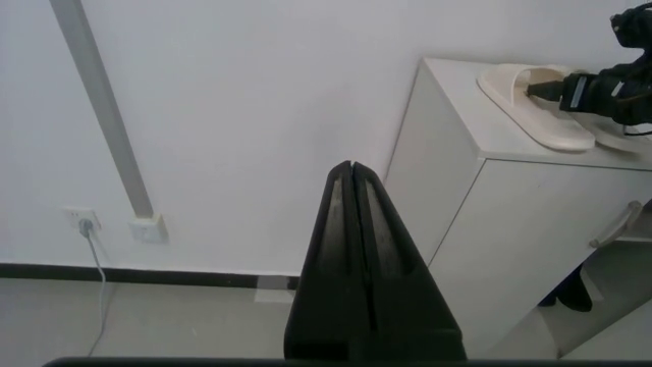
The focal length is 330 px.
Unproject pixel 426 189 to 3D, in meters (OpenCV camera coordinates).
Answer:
(0.136, 0.004, 0.448)

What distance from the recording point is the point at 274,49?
1.588ft

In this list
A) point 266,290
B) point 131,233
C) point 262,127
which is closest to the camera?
point 262,127

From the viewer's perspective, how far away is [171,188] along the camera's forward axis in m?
0.65

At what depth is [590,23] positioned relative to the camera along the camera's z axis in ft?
1.56

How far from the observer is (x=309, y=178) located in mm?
644

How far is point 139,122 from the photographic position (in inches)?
21.86

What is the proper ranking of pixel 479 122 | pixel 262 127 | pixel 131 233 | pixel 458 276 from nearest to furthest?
1. pixel 479 122
2. pixel 458 276
3. pixel 262 127
4. pixel 131 233

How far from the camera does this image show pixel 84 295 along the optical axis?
32.62 inches

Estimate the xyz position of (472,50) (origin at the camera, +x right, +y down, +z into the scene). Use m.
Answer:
(0.217, -0.199, 0.492)

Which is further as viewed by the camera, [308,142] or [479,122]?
[308,142]

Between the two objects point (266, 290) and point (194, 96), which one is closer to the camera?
point (194, 96)

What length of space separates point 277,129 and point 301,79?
99 millimetres

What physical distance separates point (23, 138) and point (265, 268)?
535 mm

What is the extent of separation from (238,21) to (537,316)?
0.89m

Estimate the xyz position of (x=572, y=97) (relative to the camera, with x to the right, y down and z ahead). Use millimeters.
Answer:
(245, -87, 330)

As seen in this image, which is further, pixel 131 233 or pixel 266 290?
pixel 266 290

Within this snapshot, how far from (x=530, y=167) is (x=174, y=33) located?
1.550ft

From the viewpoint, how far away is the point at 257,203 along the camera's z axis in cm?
68.4

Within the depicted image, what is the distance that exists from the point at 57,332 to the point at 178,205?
44.5cm

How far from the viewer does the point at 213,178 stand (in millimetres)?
639

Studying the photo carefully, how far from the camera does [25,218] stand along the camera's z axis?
0.71 metres

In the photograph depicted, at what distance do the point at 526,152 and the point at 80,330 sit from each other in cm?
96.1
